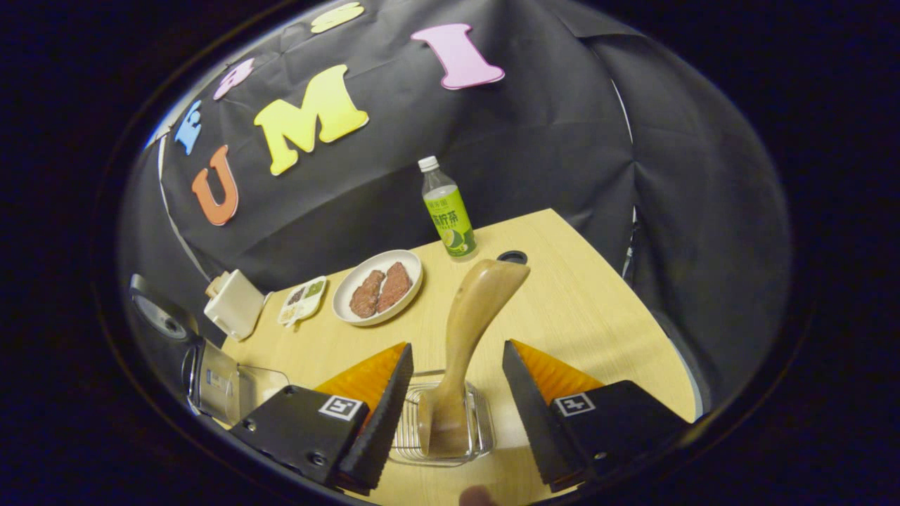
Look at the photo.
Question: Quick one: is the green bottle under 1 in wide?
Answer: no

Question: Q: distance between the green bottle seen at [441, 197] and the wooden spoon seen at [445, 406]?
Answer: Best guess: 12.4 in.

